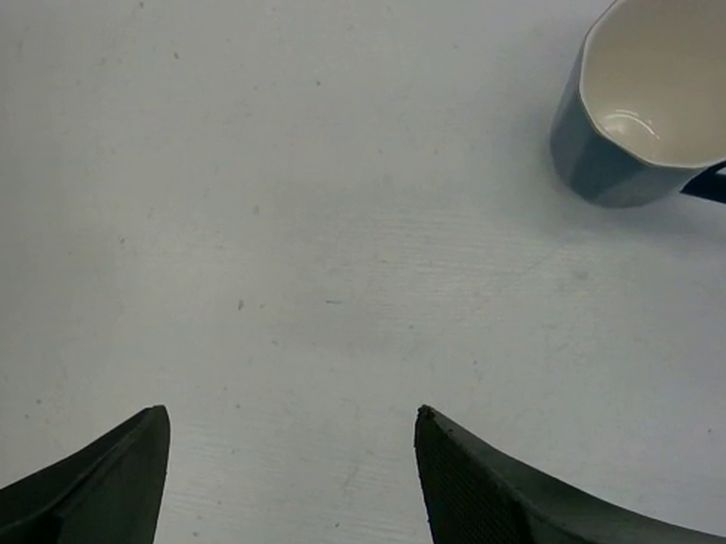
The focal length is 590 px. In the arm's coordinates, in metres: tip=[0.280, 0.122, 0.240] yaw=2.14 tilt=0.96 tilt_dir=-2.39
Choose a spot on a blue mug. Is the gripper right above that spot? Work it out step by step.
Blue mug: pixel (654, 86)
Where the gripper would land: (381, 381)
Offset right in the image ≈ 0.142 m
Offset up in the image ≈ 0.148 m
Image right, in the arm's axes = (cos(yaw), sin(yaw)) = (cos(2.14), sin(2.14)) = (-0.539, 0.842)
Image up, in the arm's axes = (-sin(yaw), cos(yaw)) = (-0.842, -0.539)
Move = offset right · image right + offset up · image up = 0.142 · (-0.539, 0.842) + 0.148 · (-0.842, -0.539) = (-0.201, 0.040) m
Goal = tip + move = (0.280, 0.122) + (-0.201, 0.040) = (0.079, 0.162) m
Distance to move = √((-0.201)² + 0.040²) = 0.205 m
Lined up (within 0.02 m)? 0.205 ≥ 0.02, so no
